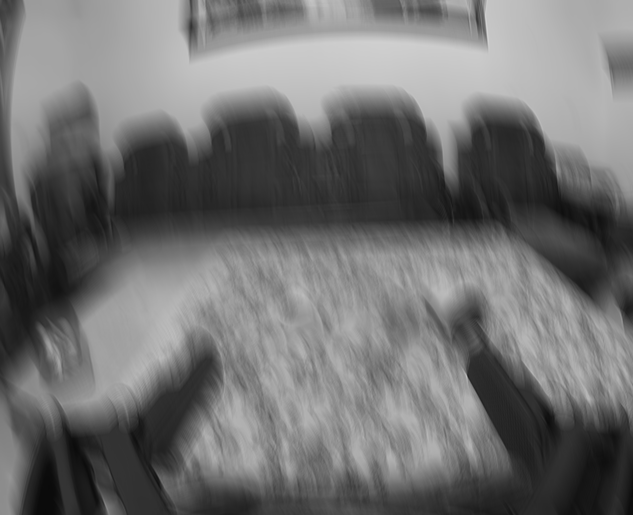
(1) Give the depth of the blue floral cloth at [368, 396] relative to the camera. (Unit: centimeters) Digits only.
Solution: 42
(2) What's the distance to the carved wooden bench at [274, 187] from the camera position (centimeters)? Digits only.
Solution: 167
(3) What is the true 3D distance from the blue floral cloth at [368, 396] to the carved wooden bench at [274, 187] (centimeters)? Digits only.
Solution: 142
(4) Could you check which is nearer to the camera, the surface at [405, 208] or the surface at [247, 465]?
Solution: surface at [247, 465]
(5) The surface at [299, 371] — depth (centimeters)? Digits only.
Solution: 48
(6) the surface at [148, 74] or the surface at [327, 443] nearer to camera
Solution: surface at [327, 443]
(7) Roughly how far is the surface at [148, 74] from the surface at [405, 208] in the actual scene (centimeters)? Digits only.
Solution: 189
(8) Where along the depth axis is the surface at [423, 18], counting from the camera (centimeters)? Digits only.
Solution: 129
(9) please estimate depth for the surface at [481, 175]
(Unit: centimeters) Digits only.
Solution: 154
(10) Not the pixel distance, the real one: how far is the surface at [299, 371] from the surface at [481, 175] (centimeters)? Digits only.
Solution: 159
